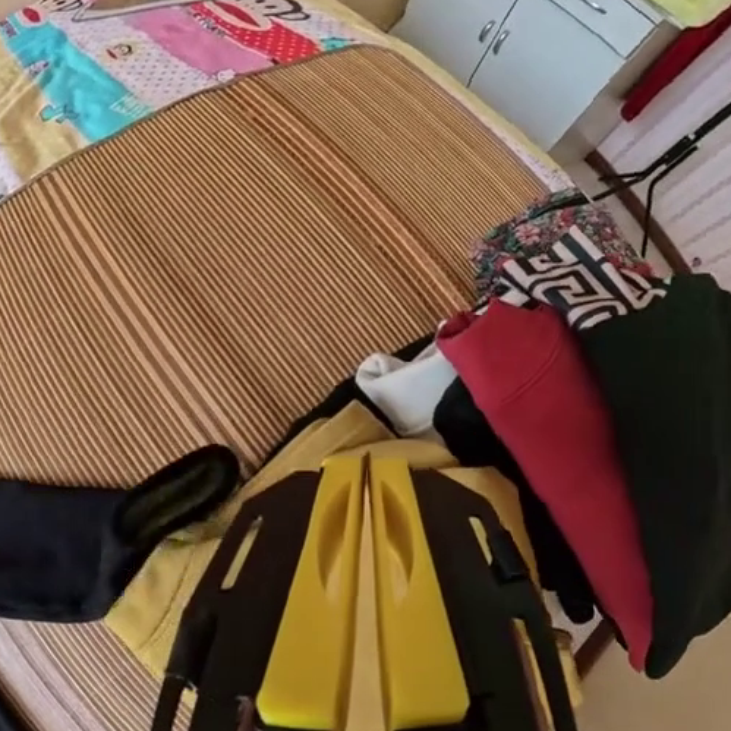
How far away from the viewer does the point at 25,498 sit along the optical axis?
0.392m

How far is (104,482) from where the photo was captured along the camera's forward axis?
1.405 ft

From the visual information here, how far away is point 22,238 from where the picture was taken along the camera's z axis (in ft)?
1.653

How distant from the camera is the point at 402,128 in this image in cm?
74.8

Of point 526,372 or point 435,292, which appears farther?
point 435,292

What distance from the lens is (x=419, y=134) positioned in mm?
755

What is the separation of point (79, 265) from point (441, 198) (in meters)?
0.589

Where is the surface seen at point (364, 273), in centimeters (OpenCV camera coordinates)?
(-0.2, -13.9, 61.5)

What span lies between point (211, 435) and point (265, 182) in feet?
1.340

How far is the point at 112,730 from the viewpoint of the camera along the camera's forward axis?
31.3 cm

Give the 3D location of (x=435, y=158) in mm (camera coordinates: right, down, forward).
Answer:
(130, -396, 741)

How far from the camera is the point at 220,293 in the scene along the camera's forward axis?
54.9 cm

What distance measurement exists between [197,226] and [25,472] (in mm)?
415

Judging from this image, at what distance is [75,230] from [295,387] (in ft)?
1.392

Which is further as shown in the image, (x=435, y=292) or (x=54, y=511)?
(x=435, y=292)

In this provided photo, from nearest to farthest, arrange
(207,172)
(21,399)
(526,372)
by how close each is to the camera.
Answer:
(526,372), (21,399), (207,172)

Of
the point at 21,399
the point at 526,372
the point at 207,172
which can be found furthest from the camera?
the point at 207,172

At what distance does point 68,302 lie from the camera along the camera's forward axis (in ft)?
1.610

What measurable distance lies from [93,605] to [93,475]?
16.1cm

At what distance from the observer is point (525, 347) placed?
0.317 meters

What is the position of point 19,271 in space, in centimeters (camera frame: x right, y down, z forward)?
(-50.5, -17.2, 48.5)

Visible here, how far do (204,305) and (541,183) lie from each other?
0.714 meters

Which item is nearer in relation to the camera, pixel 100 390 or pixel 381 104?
pixel 100 390
